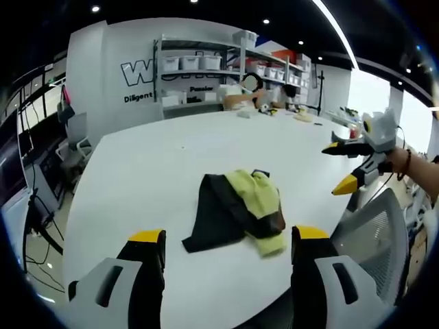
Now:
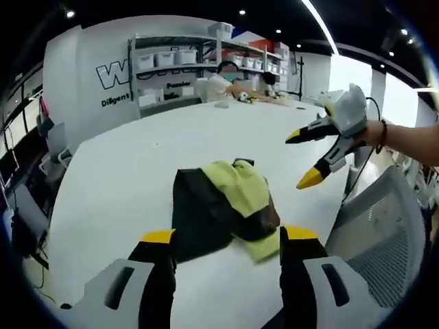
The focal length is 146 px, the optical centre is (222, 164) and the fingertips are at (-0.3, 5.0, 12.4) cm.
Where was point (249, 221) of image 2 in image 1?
[260, 222]
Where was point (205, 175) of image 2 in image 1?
[228, 182]
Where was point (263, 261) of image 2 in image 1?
[268, 256]
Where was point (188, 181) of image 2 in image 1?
[213, 185]
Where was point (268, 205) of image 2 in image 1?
[277, 212]
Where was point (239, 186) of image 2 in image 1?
[256, 193]
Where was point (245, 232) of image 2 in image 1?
[257, 231]
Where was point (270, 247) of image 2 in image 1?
[275, 245]
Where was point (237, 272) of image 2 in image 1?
[246, 263]
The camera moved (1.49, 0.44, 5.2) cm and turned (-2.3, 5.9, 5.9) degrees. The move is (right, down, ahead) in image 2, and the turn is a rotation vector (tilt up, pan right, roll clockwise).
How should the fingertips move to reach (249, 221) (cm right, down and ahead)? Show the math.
Match in image 1: (260, 222)
Lens distortion: too large to triangulate
Depth: about 20.1 cm
Right of the camera: about 3.9 cm
Down from the camera: about 8.5 cm
From the fingertips = (right, down, depth) - fingertips = (3.9, 8.5, 20.1) - (-0.3, 5.0, 12.4) = (4.2, 3.5, 7.7) cm
Would the fingertips close on that exact spot? no
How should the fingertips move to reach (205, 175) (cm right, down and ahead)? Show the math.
Match in image 1: (228, 182)
Lens distortion: small
With the camera's turn undone = (228, 182) rotated by (2.3, -5.9, -5.9) degrees = (214, 176)
Disparity in x = 214 - 205 = 9 px, too small to triangulate
Depth: about 27.9 cm
Right of the camera = (x - centre x) * depth / focal length = (205 - 222) * 27.9 / 146 = -3.2 cm
Down from the camera = (y - centre y) * depth / focal length = (175 - 164) * 27.9 / 146 = 2.1 cm
From the fingertips = (right, down, depth) - fingertips = (-3.2, 2.1, 27.9) - (-0.3, 5.0, 12.4) = (-2.9, -2.9, 15.5) cm
Would the fingertips close on that exact spot? no
